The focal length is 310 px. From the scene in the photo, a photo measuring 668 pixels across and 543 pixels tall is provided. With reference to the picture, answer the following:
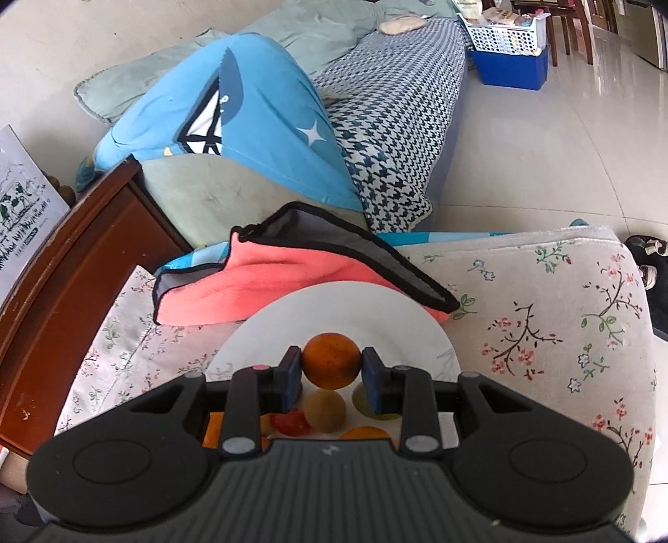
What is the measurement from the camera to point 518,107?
974 mm

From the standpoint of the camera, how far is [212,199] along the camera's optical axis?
37.4 centimetres

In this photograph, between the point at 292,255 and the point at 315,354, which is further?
the point at 292,255

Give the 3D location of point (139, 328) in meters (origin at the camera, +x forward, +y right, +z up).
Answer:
(0.366, -0.259, -0.066)

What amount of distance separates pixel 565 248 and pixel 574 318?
0.210 feet

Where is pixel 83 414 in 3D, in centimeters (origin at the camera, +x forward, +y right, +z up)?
(29.2, -33.1, -17.9)

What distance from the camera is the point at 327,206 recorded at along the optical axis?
32.0cm

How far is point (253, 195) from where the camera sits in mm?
336

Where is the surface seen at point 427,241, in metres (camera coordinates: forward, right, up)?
(0.271, 0.089, 0.036)

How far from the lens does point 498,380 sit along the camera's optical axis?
16.7 centimetres

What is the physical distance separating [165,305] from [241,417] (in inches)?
11.49

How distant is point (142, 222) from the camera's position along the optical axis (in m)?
0.416

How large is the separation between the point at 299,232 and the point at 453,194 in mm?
639

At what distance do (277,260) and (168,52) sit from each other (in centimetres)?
87.3

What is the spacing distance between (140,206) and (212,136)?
0.715 ft

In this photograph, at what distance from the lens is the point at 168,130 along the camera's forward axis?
0.968ft

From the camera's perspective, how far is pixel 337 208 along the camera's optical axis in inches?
12.74

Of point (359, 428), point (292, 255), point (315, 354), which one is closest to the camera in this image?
point (315, 354)

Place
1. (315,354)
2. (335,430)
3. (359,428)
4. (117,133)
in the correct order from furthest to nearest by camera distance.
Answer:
(117,133), (335,430), (359,428), (315,354)

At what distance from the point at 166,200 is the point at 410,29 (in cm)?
123.3

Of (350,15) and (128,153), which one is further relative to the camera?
(350,15)

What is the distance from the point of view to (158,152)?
0.332m
